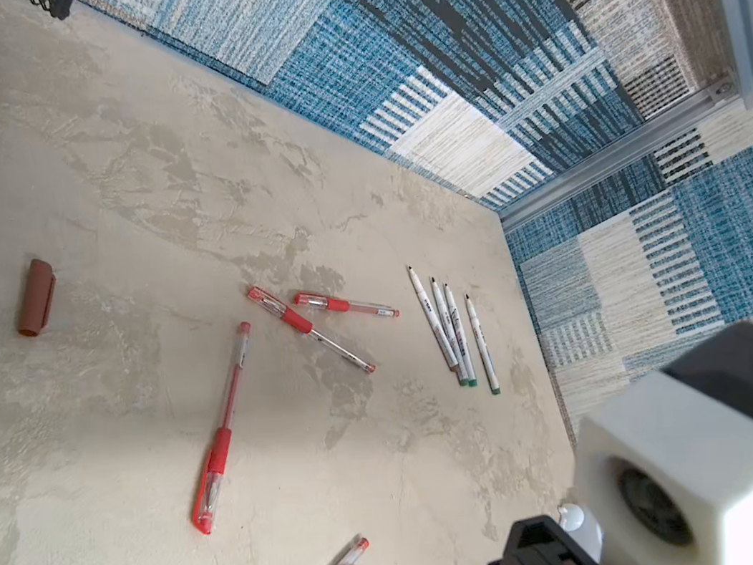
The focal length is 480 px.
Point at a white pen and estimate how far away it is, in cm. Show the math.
Pixel: (474, 321)
Edge pixels: (466, 295), (497, 394)
Apparent size = √((497 - 466)² + (394 - 295)²) = 104 px
Real size ≈ 13.6 cm
Distance from the camera = focal length · real size / apparent size = 480 · 13.6 / 104 = 62.8 cm
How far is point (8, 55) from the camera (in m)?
0.321
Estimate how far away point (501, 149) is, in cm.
73.3
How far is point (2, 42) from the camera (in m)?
0.321
